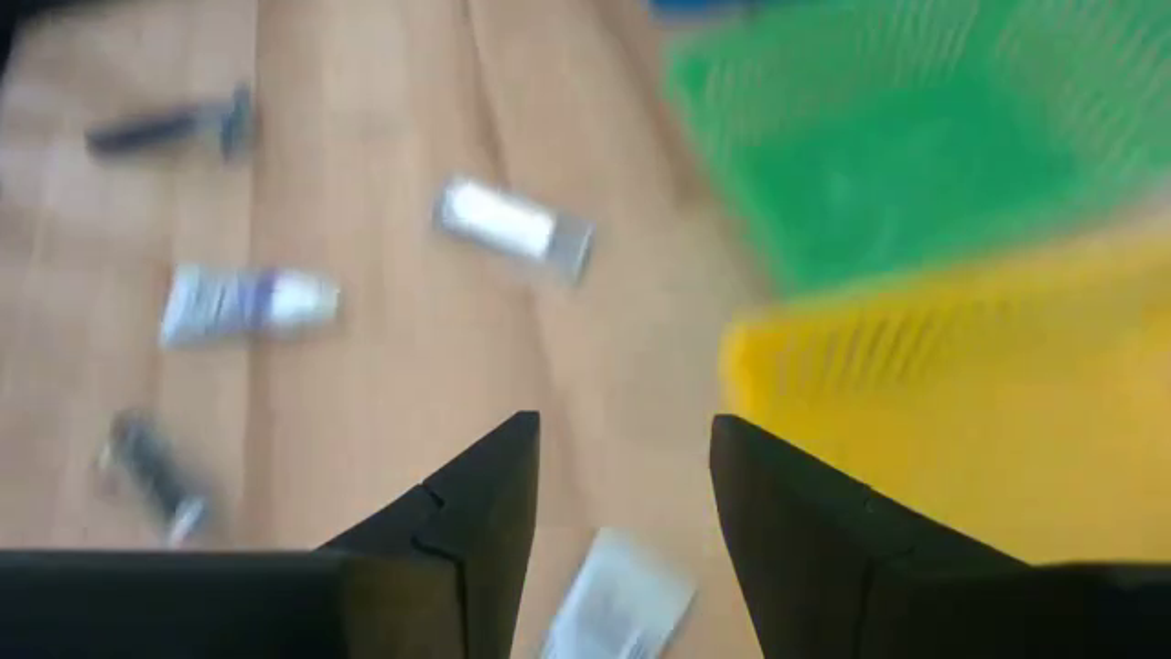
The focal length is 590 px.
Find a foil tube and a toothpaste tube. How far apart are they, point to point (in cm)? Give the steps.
Foil tube: at (485, 216), depth ≈ 27.1 cm
Toothpaste tube: at (225, 302), depth ≈ 27.8 cm
Gap in the image plane ≈ 13.0 cm
Depth gap = 27.8 - 27.1 = 0.7 cm
Distance = √(gap in the image plane² + depth gap²) = √(13.0² + 0.7²) = 13.0 cm
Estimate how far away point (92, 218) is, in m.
0.336
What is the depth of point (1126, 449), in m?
0.184
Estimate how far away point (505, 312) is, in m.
0.253
